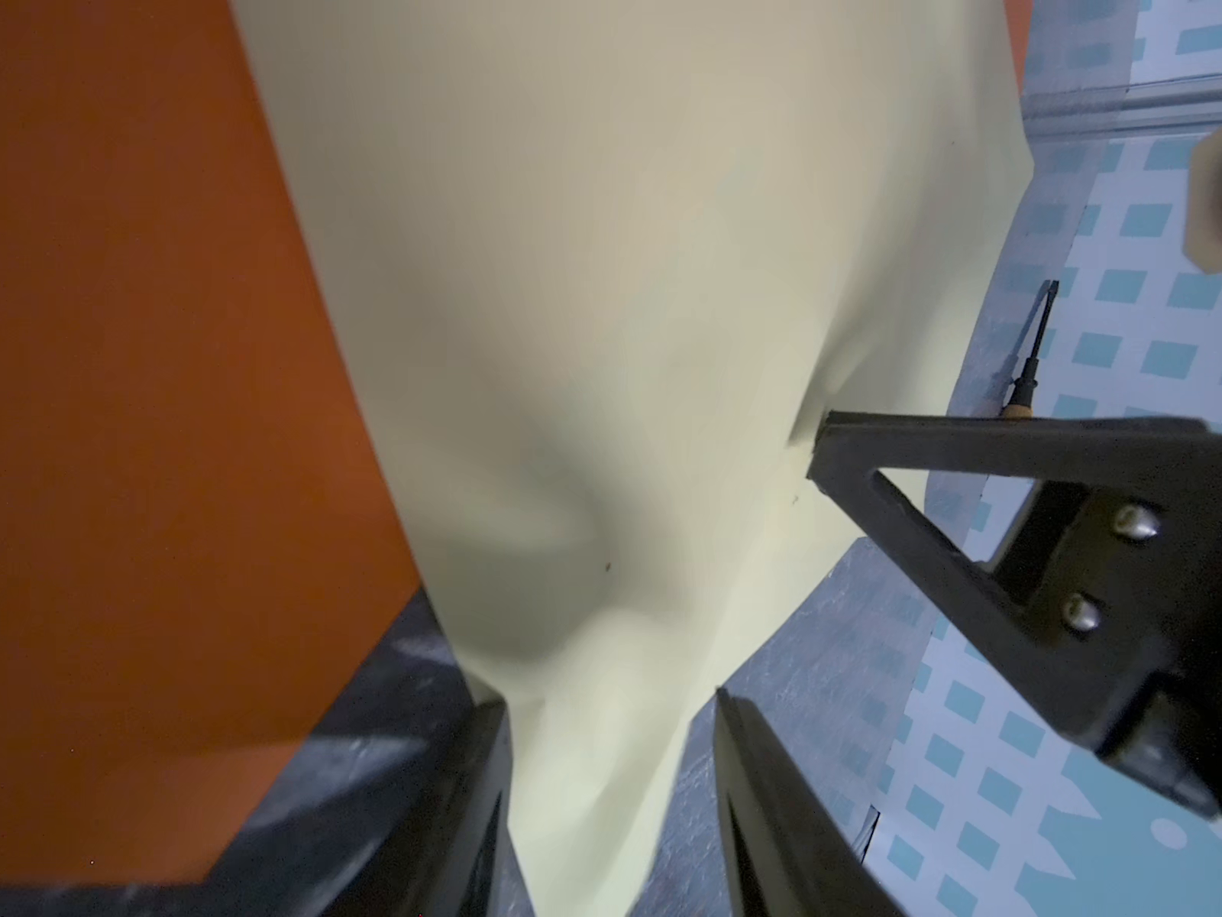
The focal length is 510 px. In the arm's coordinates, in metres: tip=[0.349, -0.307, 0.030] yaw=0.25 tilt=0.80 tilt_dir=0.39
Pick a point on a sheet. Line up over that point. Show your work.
Sheet: at (657, 224)
Where the gripper would land: (549, 687)
Gap right in the picture ~ 0.019 m
Gap up in the picture ~ 0.083 m
Picture right, in the arm's axes = (cos(yaw), sin(yaw)) = (cos(0.25), sin(0.25)) = (0.969, 0.247)
Picture up, in the arm's axes = (-sin(yaw), cos(yaw)) = (-0.247, 0.969)
Move = gap right * picture right + gap up * picture up = 0.019 * (0.969, 0.247) + 0.083 * (-0.247, 0.969) = (-0.002, 0.085) m
Goal = tip + move = (0.349, -0.307) + (-0.002, 0.085) = (0.347, -0.222) m
Length of the move = sqrt((-0.002)**2 + 0.085**2) = 0.085 m
Lined up before moving (within 0.02 m)? 0.085 >= 0.02, so no
